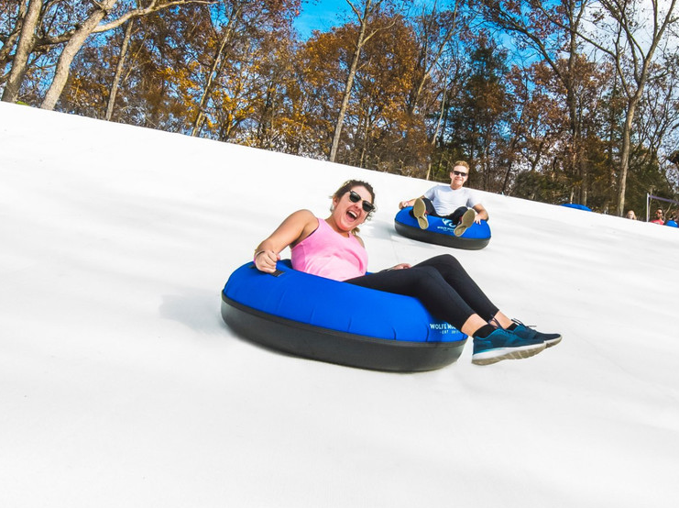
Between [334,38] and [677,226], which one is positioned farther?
[334,38]

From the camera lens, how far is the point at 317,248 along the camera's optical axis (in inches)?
107

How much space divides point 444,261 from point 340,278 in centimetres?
48

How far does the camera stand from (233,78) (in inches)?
784

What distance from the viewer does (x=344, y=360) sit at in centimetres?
239

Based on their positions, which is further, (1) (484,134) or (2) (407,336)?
(1) (484,134)

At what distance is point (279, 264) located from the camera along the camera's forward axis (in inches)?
102

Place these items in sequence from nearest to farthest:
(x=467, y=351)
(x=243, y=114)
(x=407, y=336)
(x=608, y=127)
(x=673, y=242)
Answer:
(x=407, y=336) < (x=467, y=351) < (x=673, y=242) < (x=243, y=114) < (x=608, y=127)

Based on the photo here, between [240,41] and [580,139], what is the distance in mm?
12411

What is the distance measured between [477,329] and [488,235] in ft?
11.1

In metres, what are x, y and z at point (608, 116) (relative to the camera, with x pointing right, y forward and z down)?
(11.29, 23.13, -5.71)

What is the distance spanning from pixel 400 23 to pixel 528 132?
649 centimetres

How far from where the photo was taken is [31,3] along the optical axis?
11.3m

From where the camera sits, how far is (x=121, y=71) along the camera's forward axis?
66.2 ft

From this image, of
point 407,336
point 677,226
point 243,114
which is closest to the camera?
point 407,336

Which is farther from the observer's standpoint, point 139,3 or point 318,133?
point 318,133

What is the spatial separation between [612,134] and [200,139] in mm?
19574

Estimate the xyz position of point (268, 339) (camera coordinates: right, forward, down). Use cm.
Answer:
(-28, 246, 35)

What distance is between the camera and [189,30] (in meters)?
21.2

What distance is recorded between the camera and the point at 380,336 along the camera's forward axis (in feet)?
7.56

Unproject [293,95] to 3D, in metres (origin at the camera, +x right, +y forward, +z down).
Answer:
(-1.71, 21.86, -5.94)

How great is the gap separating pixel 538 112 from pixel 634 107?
4.99m

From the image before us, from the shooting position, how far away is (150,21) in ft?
69.4
